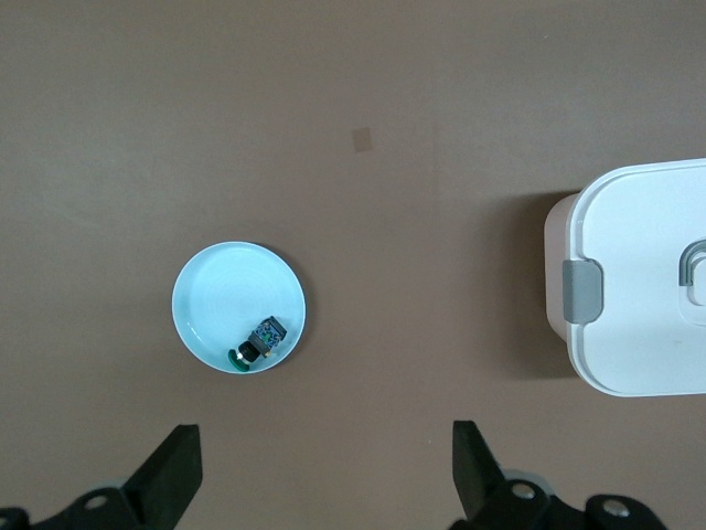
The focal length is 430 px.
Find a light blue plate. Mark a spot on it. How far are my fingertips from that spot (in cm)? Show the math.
Where the fingertips would meet: pixel (329, 431), depth ≈ 16.4 cm
Light blue plate: pixel (236, 284), depth ≈ 59.5 cm
Ahead = object depth − fingertip depth = 59.5 − 16.4 = 43.1 cm
Right of the fingertips ≈ -15.6 cm
Down from the fingertips ≈ -4.2 cm
Total distance = √(ahead² + right² + down²) = √(43.1² + (-15.6)² + (-4.2)²) = 46.0 cm
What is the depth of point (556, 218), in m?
0.493
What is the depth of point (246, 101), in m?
0.564
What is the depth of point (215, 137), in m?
0.573
